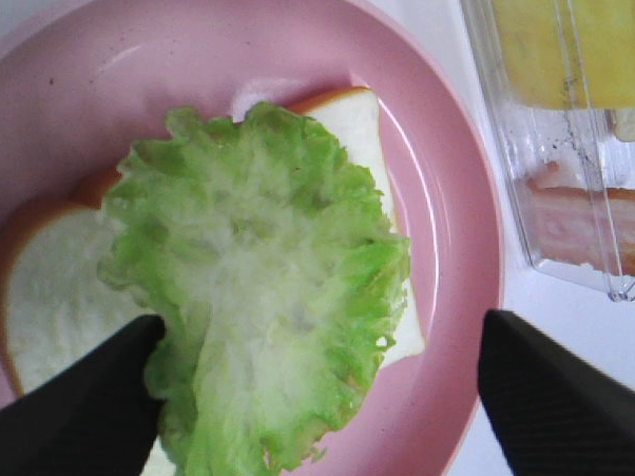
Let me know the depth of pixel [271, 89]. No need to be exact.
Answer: It's 18 centimeters away.
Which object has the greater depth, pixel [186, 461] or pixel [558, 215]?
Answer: Pixel [558, 215] sits farther back.
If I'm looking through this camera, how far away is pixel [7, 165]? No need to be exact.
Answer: About 13 centimeters from the camera.
